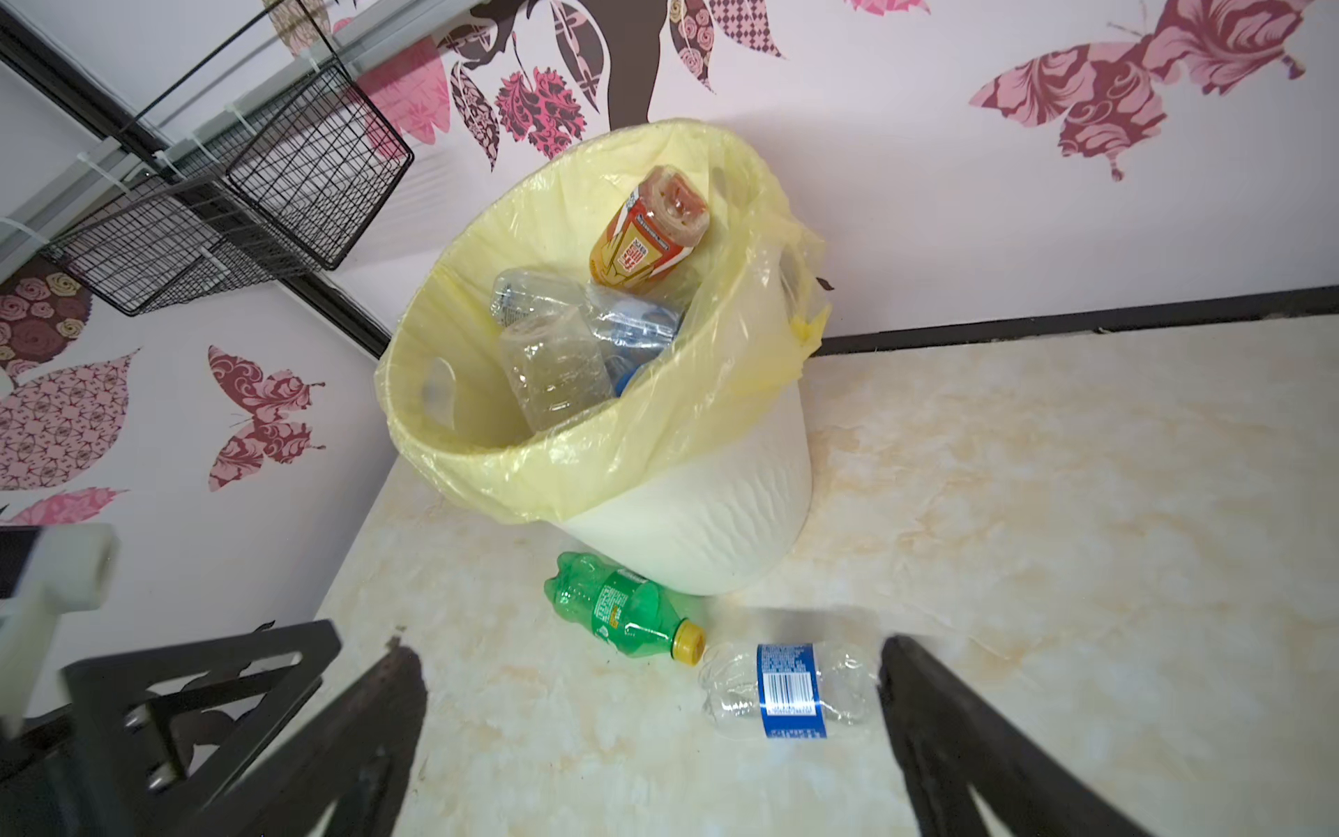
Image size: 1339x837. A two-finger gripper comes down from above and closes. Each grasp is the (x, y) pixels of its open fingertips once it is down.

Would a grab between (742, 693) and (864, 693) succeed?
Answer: Yes

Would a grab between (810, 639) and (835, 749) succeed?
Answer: Yes

